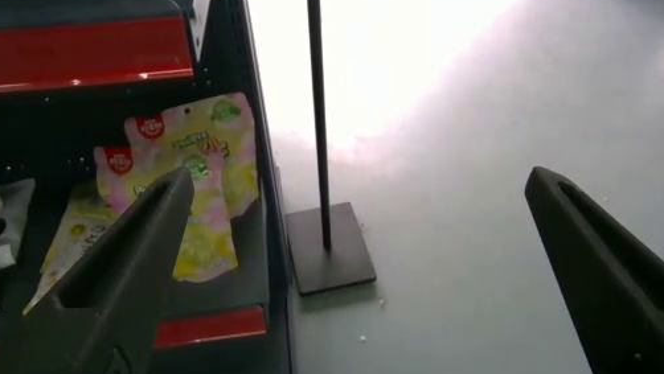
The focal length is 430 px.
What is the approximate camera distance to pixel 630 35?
2.12m

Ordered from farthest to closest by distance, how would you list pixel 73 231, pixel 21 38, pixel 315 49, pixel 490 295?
pixel 490 295 > pixel 315 49 > pixel 73 231 > pixel 21 38

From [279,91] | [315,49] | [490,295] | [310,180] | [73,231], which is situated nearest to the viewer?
[73,231]

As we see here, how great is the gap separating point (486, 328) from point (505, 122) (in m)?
0.87

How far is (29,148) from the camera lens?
720 mm

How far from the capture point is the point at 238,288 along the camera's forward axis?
626mm

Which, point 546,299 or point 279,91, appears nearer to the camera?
point 546,299

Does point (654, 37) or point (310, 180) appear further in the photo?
point (654, 37)

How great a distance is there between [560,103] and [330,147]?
3.220 feet

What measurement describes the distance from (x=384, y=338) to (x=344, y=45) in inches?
53.31

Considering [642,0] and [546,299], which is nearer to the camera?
[546,299]

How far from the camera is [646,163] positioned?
161.2cm

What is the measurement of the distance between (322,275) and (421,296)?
0.933ft

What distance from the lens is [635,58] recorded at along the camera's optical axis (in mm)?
2001

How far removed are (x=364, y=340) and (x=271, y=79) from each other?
3.800 feet

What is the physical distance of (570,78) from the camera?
1891mm

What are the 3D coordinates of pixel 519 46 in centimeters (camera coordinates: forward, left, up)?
(201.8, -85.6, 64.2)

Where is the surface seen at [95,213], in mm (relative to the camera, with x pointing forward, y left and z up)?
(695, 383, -43)

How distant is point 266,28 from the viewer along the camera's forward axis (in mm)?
2038

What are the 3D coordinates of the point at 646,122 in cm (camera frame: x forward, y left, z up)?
(175.4, -125.0, 25.8)

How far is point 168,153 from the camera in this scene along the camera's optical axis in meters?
0.55

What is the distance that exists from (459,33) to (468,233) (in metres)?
1.13

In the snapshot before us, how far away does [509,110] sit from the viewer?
174.5cm
